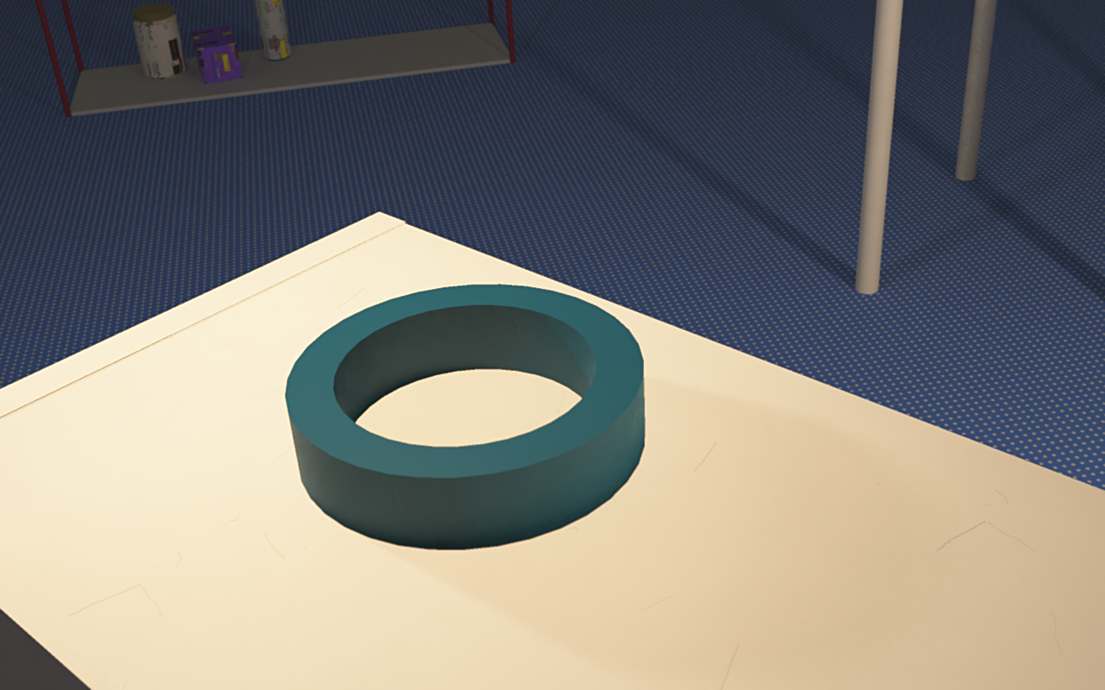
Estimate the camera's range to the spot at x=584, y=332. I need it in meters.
0.39 metres

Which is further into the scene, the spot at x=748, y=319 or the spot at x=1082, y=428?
The spot at x=748, y=319

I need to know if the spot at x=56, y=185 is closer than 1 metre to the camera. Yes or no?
No

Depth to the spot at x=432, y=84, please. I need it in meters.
2.34 metres

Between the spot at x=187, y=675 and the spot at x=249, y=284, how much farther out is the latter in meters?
0.17 metres

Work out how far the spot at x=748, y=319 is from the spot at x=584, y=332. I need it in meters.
1.20 metres

